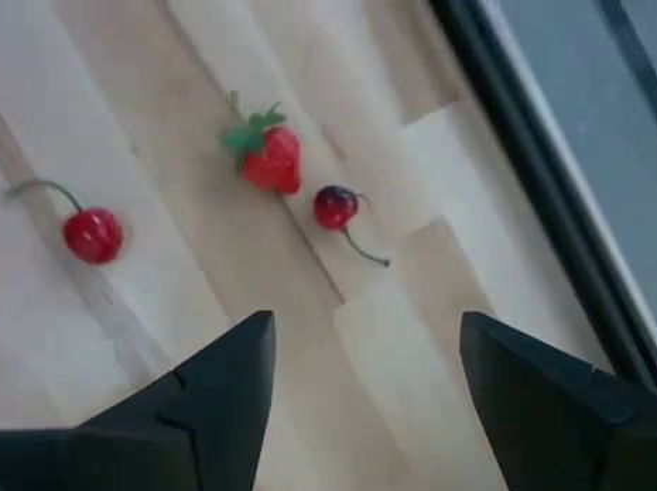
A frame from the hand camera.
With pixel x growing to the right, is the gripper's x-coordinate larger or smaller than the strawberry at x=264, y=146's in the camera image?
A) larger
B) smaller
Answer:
A
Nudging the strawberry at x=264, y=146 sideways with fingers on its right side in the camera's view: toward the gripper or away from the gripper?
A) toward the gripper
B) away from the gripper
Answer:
B
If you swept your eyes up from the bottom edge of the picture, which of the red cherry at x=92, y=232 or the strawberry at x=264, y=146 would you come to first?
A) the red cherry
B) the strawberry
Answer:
A
